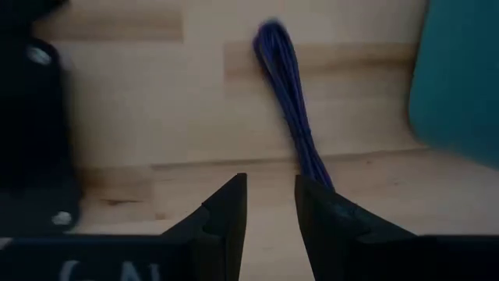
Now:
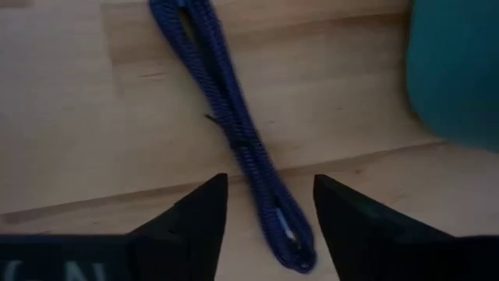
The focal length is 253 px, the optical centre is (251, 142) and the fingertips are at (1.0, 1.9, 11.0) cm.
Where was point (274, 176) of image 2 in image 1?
[317, 159]
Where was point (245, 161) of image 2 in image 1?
[302, 147]
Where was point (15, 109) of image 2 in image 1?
[163, 103]
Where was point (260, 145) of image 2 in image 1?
[311, 138]
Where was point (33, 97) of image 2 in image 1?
[174, 96]
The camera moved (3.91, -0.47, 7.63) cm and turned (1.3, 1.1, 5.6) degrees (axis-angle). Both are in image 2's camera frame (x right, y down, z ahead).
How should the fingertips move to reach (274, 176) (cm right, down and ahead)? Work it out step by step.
In image 1: (317, 159)
Lens distortion: small
Without the rotation = (317, 159) rotated by (-1.3, -1.1, -5.6) degrees = (314, 158)
Shift in x = 314 − 274 = 40 px
Pixels from centre = 314 − 251 = 63 px
Depth = (focal length × move right − pixels from centre × move ahead) ÷ shift = (253 × 3.91 − 63 × 7.63) ÷ 40 = (989.23 − 480.69) ÷ 40 = 508.54 ÷ 40 = 12.7 cm
Right of the camera = (x − centre x) × depth ÷ focal length = (274 − 251) × 12.7 ÷ 253 = 1.2 cm
Down from the camera = (y − centre y) × depth ÷ focal length = (176 − 142) × 12.7 ÷ 253 = 1.7 cm
From the fingertips = (right, down, depth) − fingertips = (1.2, 1.7, 12.7) − (1.0, 1.9, 11.0) = (0.2, -0.2, 1.7) cm
Between the fingers? no
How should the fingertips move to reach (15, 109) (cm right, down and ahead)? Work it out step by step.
In image 1: (163, 103)
Lens distortion: small
Without the rotation = (163, 103) rotated by (-1.3, -1.1, -5.6) degrees = (155, 118)
Shift in x = 155 − 15 = 140 px
Pixels from centre = 155 − 251 = -96 px
Depth = (focal length × move right − pixels from centre × move ahead) ÷ shift = (253 × 3.91 − (-96) × 7.63) ÷ 140 = (989.23 − (-732.48)) ÷ 140 = 1721.71 ÷ 140 = 12.3 cm
Right of the camera = (x − centre x) × depth ÷ focal length = (15 − 251) × 12.3 ÷ 253 = -11.5 cm
Down from the camera = (y − centre y) × depth ÷ focal length = (109 − 142) × 12.3 ÷ 253 = -1.6 cm
From the fingertips = (right, down, depth) − fingertips = (-11.5, -1.6, 12.3) − (1.0, 1.9, 11.0) = (-12.5, -3.5, 1.3) cm
Between the fingers? no
